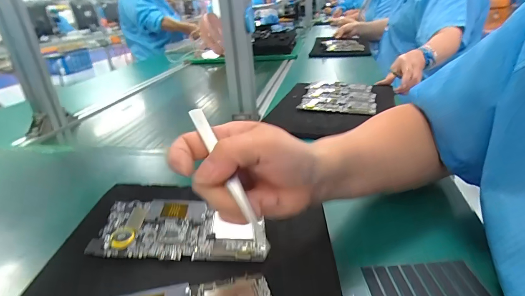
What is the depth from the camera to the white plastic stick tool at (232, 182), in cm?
22.8
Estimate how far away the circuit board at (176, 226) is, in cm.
29.9
